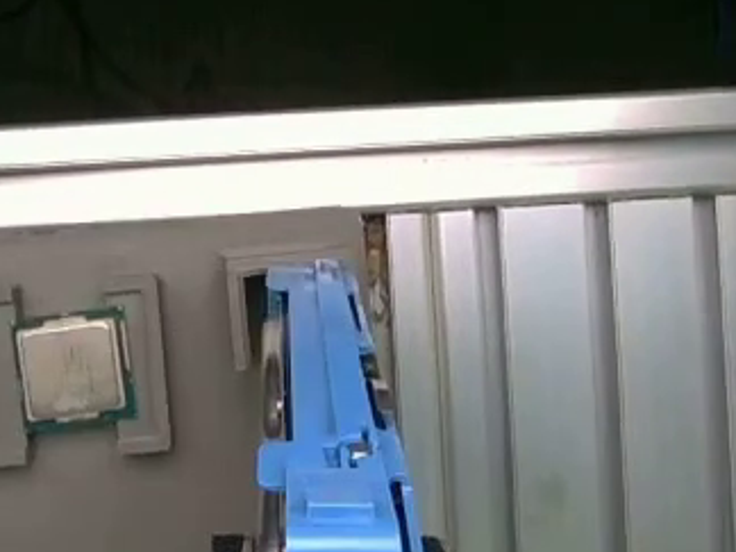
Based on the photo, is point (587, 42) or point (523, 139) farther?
point (587, 42)

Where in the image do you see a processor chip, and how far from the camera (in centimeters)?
(71, 371), 29.3 centimeters

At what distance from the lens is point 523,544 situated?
13.12 inches

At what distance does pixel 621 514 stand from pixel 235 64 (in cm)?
90.0

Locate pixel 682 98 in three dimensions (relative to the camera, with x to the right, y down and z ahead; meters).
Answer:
(0.112, -0.064, 0.329)

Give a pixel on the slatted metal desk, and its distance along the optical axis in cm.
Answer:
[650, 412], 33.7 cm

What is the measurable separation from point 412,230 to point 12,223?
0.460ft

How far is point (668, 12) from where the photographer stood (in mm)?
1200

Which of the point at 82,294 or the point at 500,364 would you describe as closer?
the point at 82,294

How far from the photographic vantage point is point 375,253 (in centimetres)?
32.4

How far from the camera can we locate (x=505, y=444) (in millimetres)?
331

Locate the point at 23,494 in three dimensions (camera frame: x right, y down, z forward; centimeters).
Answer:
(-11.6, 7.4, 29.8)

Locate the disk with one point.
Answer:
[321,387]

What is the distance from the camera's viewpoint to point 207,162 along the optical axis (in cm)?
31.1

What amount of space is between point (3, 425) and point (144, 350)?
0.171 feet

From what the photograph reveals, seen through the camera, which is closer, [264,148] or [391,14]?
[264,148]

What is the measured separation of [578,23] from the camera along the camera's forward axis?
1.184 metres

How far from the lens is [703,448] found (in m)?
0.340

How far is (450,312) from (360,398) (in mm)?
151

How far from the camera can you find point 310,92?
1139mm
